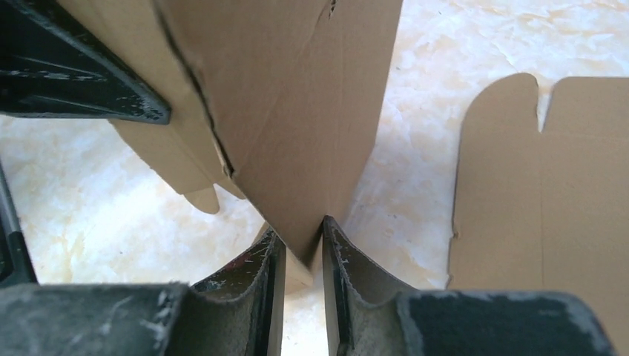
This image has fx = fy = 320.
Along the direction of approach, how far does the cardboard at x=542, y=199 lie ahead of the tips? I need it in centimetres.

6.0cm

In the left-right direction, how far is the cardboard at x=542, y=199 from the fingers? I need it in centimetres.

17.4cm to the right

